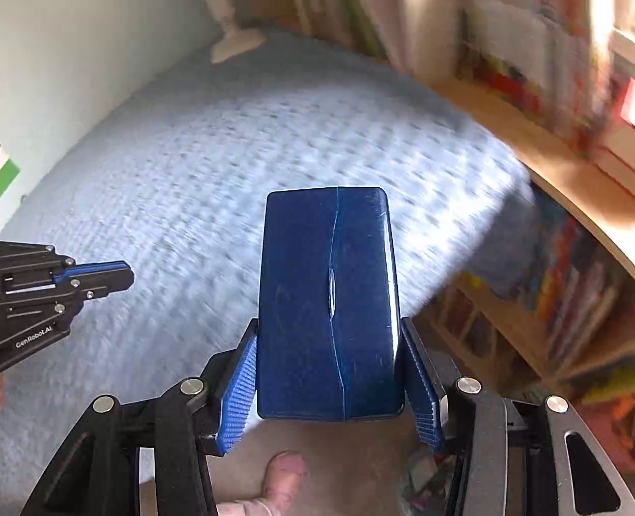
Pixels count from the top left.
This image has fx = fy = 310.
Q: From where the camera sits, does pixel <239, 151> lie nearer than pixel <160, 135>? Yes or no?
A: yes
Q: is pixel <394, 309> further away than 5 centimetres from cam
Yes or no?
A: yes
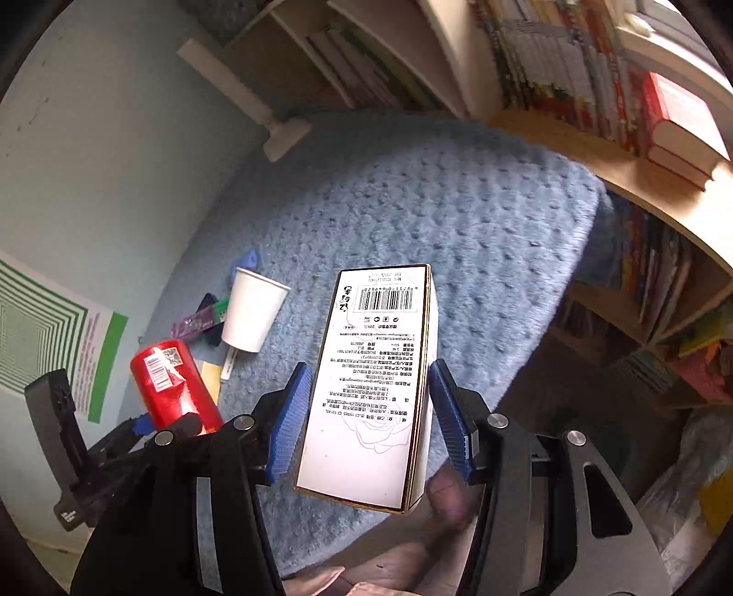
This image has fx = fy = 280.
Q: From where the camera sits, does pixel <423, 309> lie nearer than pixel <412, 519>? Yes or no?
A: yes
Q: is pixel <501, 139> further away than 40 centimetres from cam
Yes or no?
A: no
